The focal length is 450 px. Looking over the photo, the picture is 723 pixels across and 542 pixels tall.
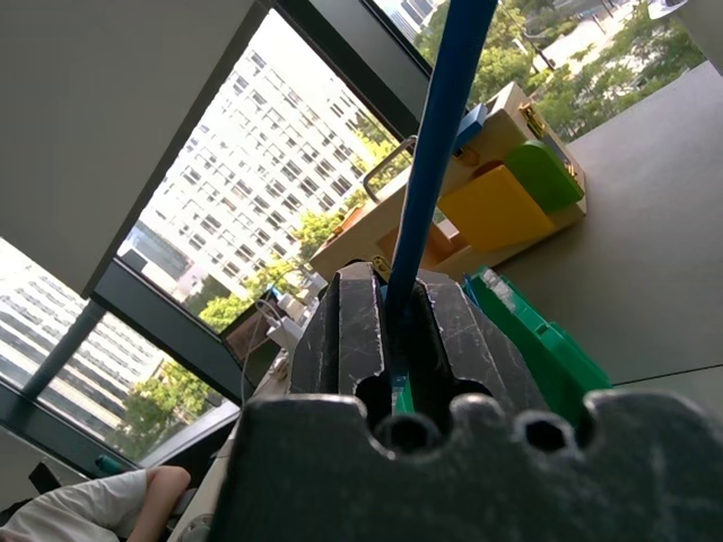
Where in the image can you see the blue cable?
(440, 134)

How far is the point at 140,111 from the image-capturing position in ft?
3.333

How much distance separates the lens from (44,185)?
3.784ft

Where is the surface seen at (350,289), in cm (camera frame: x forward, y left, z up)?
(8.4, 0.0, -0.3)

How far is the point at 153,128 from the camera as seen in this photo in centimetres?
103.3

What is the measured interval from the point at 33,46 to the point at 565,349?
1.230 m

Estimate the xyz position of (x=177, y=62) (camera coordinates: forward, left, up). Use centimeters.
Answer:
(95.8, 37.2, 44.8)

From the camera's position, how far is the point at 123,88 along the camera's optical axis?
3.272ft

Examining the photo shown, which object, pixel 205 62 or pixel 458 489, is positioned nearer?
pixel 458 489

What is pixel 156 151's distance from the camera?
1061 mm

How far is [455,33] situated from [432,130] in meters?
0.014

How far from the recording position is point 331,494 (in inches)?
2.12

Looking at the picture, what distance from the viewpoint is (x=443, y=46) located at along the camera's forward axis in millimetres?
63

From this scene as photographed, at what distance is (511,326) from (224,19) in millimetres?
906

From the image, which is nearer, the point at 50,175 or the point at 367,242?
the point at 367,242

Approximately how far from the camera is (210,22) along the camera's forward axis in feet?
3.019

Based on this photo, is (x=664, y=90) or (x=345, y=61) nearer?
(x=664, y=90)

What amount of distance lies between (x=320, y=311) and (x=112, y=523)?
1228 millimetres
